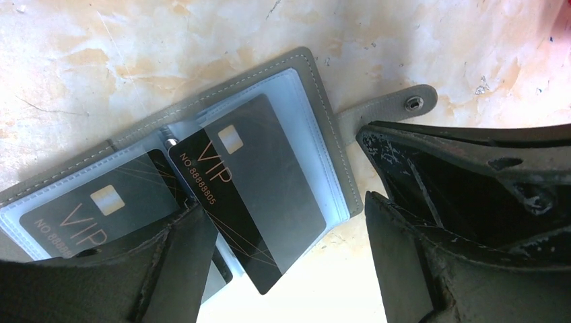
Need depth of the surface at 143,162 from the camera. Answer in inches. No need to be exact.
approximately 5 inches

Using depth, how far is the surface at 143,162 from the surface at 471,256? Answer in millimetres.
approximately 124 millimetres

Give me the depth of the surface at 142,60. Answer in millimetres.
approximately 124 millimetres

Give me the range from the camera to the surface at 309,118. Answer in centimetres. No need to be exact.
approximately 15 centimetres

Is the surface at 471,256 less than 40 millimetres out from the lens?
no

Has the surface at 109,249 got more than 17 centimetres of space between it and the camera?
no

